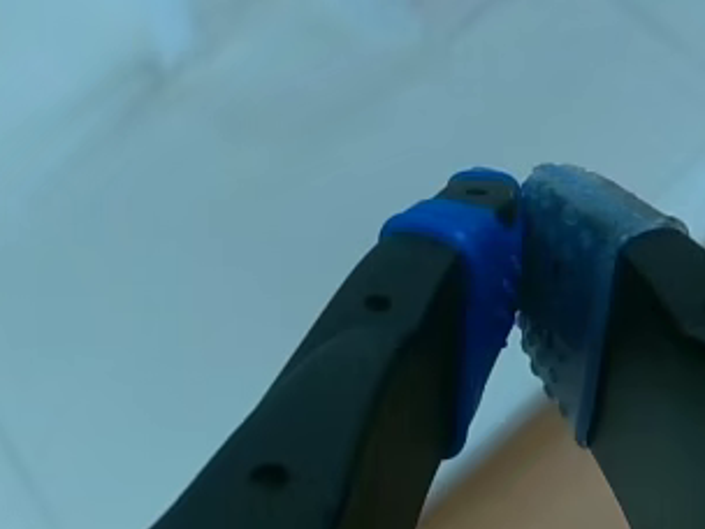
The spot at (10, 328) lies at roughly 0.31 m from the camera.
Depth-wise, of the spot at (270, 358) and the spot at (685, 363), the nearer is the spot at (685, 363).
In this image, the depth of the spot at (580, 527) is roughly 0.47 m.
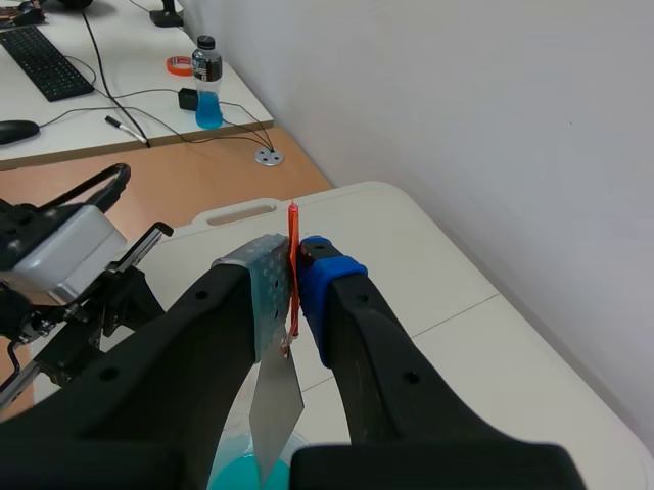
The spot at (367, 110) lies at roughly 0.82 m from the camera.
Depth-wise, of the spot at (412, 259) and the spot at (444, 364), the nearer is the spot at (444, 364).
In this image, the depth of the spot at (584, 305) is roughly 0.56 m.
